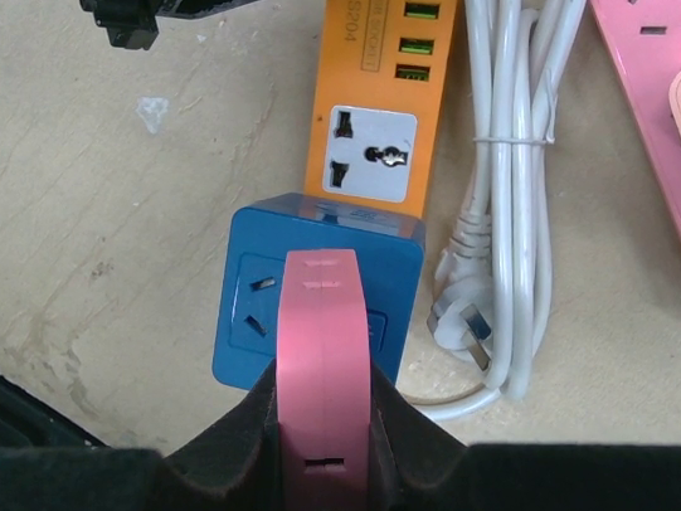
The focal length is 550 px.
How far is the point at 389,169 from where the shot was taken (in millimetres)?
214

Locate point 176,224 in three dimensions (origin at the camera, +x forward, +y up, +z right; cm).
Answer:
(27.0, 1.5, -8.1)

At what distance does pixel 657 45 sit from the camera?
0.615ft

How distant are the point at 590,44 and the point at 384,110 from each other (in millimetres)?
88

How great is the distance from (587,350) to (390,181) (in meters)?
0.117

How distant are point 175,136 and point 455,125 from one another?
0.130 metres

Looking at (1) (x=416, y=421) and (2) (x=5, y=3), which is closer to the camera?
(1) (x=416, y=421)

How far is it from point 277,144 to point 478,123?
93 millimetres

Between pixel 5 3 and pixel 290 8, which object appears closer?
pixel 290 8

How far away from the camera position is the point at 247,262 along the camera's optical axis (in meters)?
0.166

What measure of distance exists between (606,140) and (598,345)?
0.289 ft

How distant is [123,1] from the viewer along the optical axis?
5.13 inches

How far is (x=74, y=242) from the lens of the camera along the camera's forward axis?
11.15 inches

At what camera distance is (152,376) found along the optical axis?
289mm

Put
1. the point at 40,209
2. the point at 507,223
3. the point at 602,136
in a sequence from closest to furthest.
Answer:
the point at 507,223 → the point at 602,136 → the point at 40,209

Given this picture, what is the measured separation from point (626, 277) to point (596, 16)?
0.105 metres

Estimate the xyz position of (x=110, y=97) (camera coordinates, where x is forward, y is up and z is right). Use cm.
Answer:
(26.5, 7.6, -11.2)

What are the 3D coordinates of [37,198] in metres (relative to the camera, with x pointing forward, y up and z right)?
(0.283, 0.030, -0.159)

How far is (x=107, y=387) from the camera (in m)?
0.296

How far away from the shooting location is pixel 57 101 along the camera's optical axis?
27.1 centimetres

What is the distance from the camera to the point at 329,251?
13.5 centimetres

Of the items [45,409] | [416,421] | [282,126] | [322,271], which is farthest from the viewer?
[45,409]

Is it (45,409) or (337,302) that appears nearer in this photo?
(337,302)
